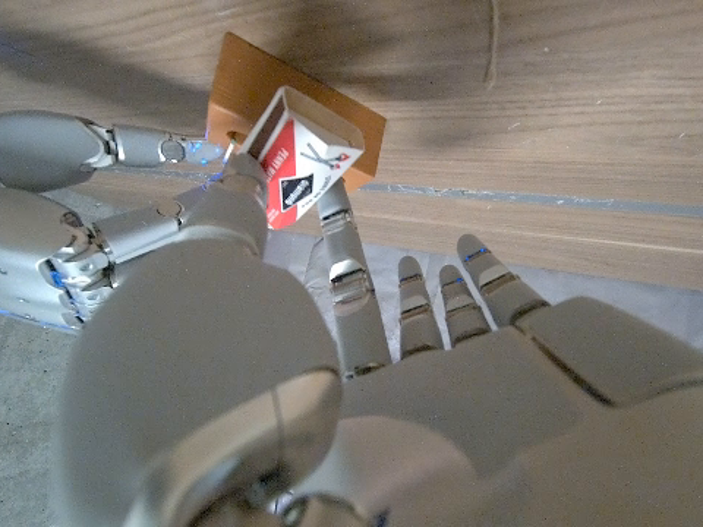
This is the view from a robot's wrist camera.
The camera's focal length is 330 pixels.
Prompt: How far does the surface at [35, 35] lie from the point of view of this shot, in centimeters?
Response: Looks like 22.2 centimeters.

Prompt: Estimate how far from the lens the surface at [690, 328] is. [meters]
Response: The camera is 0.427 meters from the surface at [690, 328].

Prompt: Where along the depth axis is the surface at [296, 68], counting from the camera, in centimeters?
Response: I'd say 18.7 centimeters.

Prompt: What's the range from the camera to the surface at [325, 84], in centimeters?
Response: About 19.3 centimeters.

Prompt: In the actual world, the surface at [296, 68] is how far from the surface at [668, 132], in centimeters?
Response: 20.1 centimeters

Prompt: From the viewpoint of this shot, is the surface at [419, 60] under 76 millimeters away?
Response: No.

